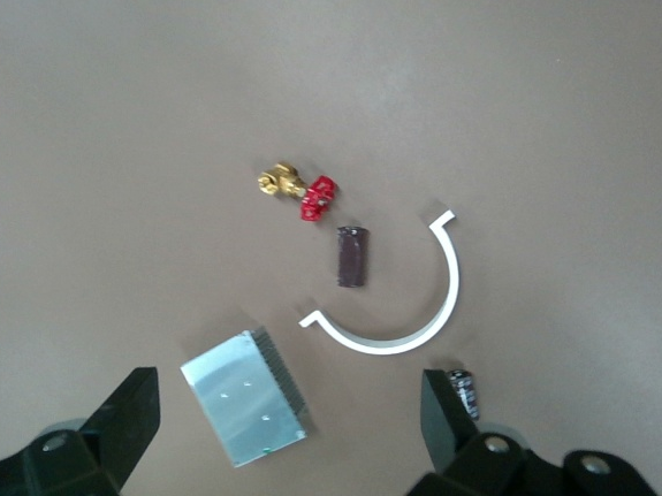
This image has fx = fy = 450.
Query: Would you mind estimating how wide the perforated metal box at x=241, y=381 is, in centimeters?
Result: I'd put it at 11cm.
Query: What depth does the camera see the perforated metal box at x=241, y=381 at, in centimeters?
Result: 49cm.
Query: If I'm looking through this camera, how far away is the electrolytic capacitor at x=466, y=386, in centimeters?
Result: I'd say 44cm.
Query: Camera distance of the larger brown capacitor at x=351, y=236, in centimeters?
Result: Close to 46cm.
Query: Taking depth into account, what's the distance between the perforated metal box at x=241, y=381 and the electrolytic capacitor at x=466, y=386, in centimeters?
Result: It comes to 24cm.
